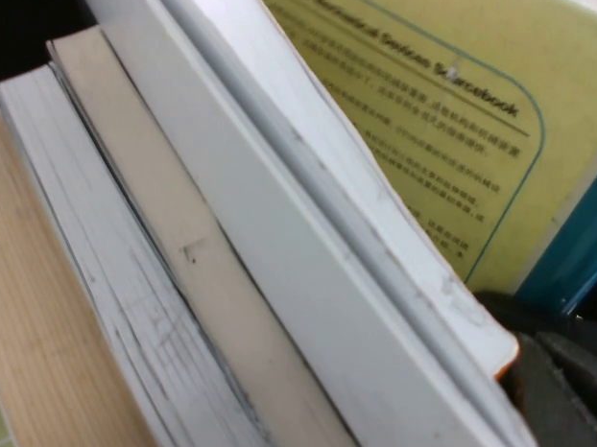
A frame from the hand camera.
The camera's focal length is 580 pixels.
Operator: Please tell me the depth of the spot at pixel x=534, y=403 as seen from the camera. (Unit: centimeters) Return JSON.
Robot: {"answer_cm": 8.6}
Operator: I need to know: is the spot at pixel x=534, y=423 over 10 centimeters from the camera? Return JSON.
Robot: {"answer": false}
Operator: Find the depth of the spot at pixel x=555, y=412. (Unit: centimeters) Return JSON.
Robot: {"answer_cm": 8.4}
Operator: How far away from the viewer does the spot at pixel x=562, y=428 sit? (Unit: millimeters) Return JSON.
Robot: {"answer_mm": 80}
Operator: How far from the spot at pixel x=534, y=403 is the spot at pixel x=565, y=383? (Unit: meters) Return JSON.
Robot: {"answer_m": 0.009}
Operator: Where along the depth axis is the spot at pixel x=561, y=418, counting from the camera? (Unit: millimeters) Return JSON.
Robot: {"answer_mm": 82}
